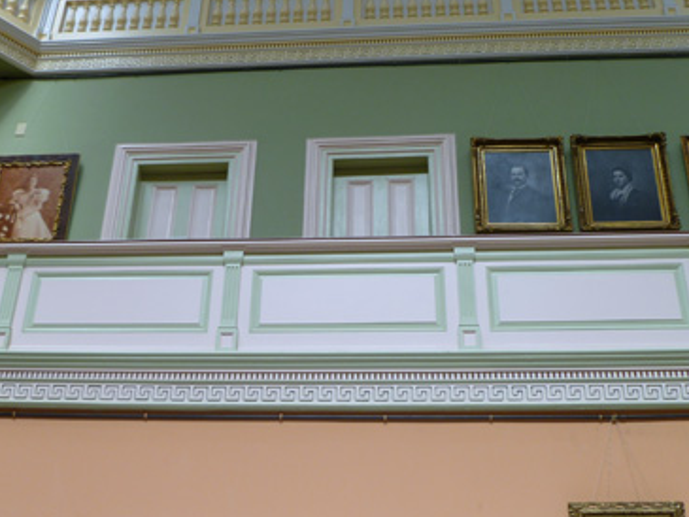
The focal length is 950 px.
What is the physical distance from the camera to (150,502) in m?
6.79

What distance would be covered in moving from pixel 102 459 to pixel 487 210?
429 centimetres

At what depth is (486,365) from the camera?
7.04 m

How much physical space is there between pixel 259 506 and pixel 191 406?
0.90 meters

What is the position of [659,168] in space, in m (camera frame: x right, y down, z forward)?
(3.01, -0.86, 9.28)

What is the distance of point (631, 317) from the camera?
7274mm

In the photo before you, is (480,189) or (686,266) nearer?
(686,266)

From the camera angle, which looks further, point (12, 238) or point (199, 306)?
point (12, 238)

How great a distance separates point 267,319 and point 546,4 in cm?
517

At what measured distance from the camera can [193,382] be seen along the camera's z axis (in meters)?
7.16

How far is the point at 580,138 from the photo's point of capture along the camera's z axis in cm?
944

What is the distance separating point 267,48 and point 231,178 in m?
1.65

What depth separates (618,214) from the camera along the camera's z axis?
359 inches

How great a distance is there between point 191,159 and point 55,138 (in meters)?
1.55

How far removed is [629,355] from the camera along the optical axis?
6.97m

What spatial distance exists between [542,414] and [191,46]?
5799 millimetres

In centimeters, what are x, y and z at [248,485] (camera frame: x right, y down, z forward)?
(-69, 163, 682)

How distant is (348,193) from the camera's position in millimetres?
9755

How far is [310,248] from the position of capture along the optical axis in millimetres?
7700

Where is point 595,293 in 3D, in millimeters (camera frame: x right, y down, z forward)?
(1910, 264, 7390)

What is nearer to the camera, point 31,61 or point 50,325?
point 50,325
